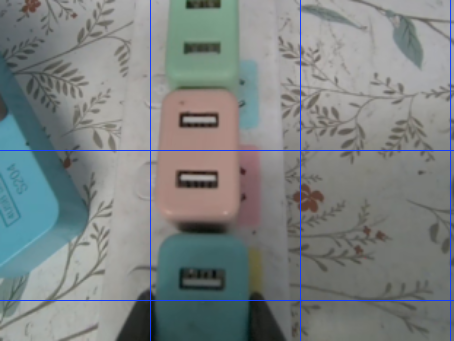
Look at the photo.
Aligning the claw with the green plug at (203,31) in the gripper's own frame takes 0.00 m to the right and 0.07 m up.
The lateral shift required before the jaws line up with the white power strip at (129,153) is 0.03 m to the left.
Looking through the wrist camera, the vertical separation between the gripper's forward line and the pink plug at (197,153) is 0.04 m up.
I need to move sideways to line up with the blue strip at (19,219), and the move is 0.08 m to the left.
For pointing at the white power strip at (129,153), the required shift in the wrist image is up.
